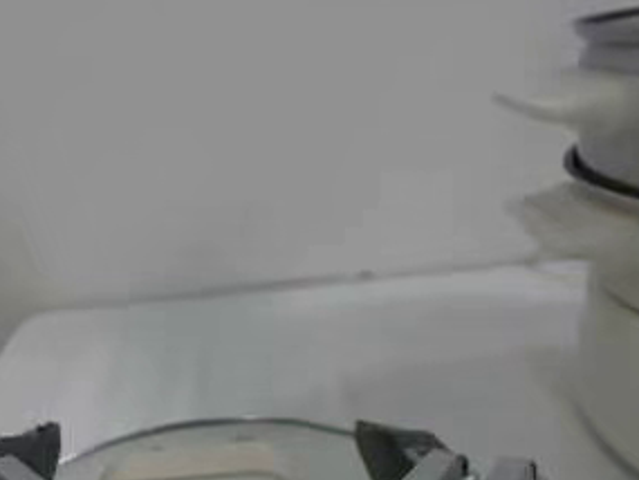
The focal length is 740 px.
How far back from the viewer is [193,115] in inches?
25.35

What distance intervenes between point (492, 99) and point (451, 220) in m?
0.109

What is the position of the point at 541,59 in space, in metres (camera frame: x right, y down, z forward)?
(0.181, -0.151, 0.669)

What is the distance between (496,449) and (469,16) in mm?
374

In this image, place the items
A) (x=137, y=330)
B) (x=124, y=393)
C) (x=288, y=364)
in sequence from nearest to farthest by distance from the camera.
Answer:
1. (x=124, y=393)
2. (x=288, y=364)
3. (x=137, y=330)

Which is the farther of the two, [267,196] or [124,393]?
[267,196]

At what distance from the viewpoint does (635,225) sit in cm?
35.2

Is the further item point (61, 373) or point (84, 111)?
point (84, 111)

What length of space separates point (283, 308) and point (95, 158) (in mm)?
215

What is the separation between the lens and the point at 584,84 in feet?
1.157

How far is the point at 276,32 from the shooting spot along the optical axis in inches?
24.95

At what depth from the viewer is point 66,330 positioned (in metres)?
0.616

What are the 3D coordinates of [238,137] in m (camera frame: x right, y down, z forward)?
(-0.073, -0.090, 0.655)

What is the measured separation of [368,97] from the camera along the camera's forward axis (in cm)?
65.9

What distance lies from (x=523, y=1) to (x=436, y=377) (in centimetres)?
33.2

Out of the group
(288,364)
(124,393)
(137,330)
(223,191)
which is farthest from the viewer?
(223,191)

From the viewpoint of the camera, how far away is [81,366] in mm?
548

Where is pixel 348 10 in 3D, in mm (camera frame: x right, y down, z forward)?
(21, -191, 636)

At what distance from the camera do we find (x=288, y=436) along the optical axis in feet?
1.440

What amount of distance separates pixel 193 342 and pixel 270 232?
14.4 cm

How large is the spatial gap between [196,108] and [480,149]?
25.1 cm

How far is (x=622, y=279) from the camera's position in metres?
0.372

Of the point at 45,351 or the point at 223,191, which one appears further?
the point at 223,191
